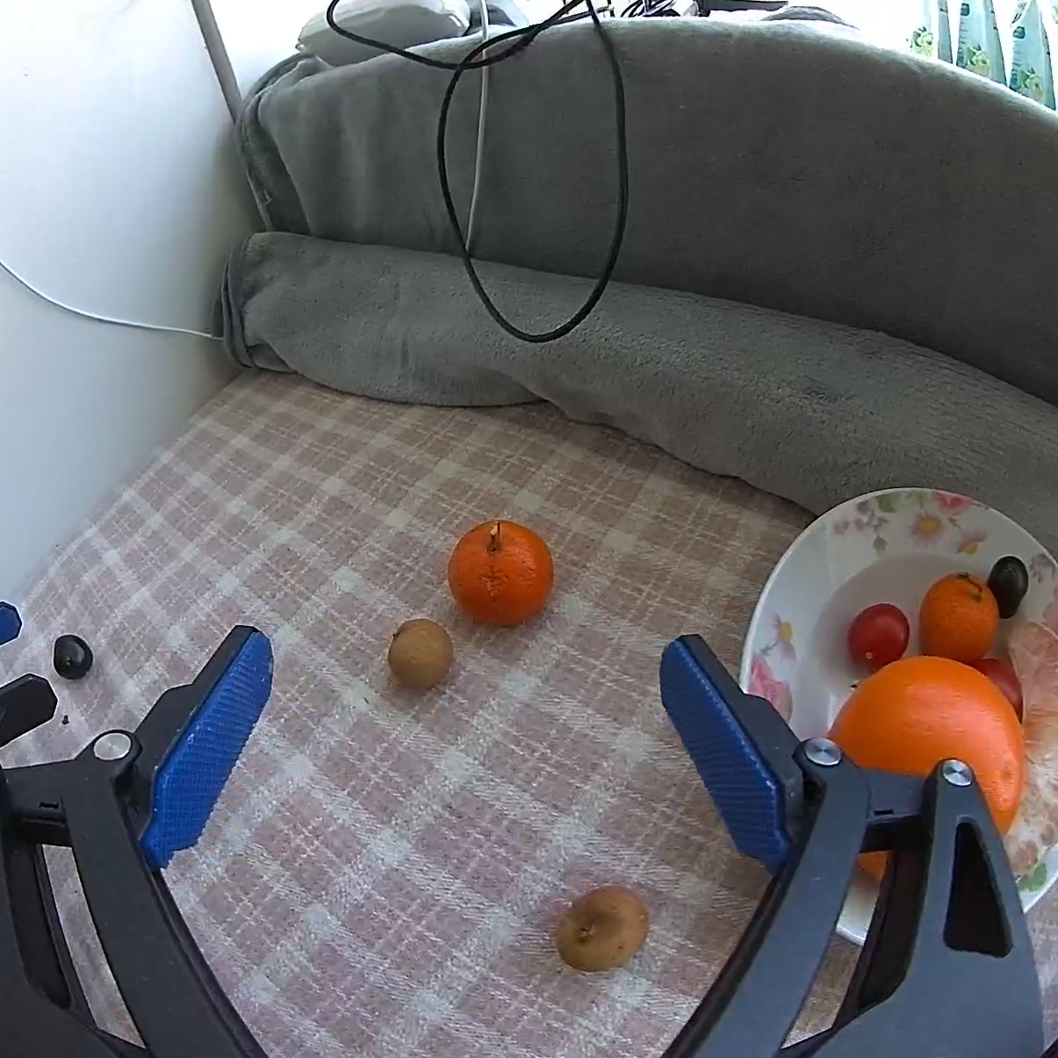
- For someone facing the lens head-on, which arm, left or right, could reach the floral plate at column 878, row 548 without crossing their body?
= left
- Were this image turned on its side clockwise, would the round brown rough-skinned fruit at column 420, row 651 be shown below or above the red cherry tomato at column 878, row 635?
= above
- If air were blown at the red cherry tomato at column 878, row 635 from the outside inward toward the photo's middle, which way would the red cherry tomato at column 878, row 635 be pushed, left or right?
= left
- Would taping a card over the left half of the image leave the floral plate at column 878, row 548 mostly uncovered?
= yes
